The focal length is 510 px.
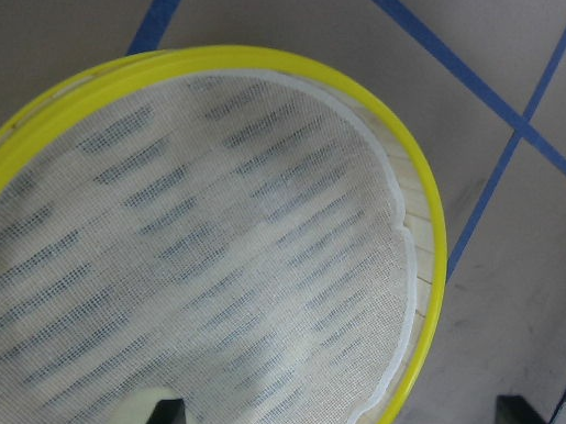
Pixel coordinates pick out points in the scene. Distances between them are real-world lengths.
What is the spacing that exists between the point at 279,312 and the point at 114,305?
82mm

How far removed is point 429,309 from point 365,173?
8.2cm

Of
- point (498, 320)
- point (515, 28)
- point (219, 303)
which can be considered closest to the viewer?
point (219, 303)

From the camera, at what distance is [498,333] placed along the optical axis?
395 millimetres

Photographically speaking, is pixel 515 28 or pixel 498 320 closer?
pixel 515 28

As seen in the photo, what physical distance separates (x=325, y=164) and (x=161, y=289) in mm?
96

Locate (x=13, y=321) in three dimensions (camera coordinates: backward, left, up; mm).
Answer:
(-195, 102, -42)

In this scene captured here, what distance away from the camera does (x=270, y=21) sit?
0.243 meters

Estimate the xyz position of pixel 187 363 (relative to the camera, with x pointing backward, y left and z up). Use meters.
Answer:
(-0.240, 0.045, -0.072)

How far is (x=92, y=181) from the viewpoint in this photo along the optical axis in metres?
0.198

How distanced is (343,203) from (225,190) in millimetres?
62

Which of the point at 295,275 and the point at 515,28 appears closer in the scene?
the point at 295,275

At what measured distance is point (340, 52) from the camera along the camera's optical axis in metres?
0.265

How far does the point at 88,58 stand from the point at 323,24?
0.114 meters

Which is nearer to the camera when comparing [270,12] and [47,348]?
[47,348]

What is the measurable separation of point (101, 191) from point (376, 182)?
13.0 centimetres

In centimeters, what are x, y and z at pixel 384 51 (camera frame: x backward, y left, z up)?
(-27.8, -5.5, 8.8)

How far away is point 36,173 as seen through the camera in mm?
184

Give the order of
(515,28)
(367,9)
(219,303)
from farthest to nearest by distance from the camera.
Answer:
(515,28), (367,9), (219,303)

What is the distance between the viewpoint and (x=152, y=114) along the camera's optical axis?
0.199m

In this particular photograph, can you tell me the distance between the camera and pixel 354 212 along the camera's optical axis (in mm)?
259

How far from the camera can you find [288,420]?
10.75 inches

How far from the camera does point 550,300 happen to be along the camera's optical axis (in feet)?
1.375
